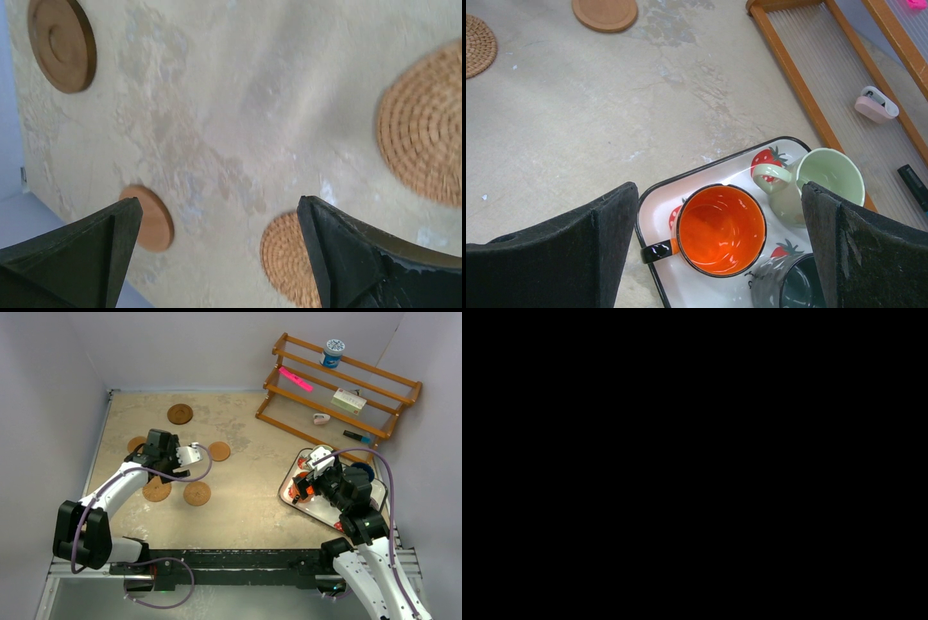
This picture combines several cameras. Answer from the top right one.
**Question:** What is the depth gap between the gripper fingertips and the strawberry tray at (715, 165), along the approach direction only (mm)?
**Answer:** Around 139 millimeters forward.

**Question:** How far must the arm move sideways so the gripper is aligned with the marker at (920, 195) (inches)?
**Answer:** Probably 11.9 inches to the right.

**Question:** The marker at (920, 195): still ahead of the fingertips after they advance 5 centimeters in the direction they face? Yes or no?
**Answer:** Yes.

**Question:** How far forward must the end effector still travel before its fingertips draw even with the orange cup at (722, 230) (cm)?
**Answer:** 6.1 centimeters ahead.

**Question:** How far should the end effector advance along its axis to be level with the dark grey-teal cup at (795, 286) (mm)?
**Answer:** Around 11 millimeters forward.

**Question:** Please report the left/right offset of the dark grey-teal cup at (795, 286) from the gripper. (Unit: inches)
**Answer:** I'd say 3.7 inches to the right.

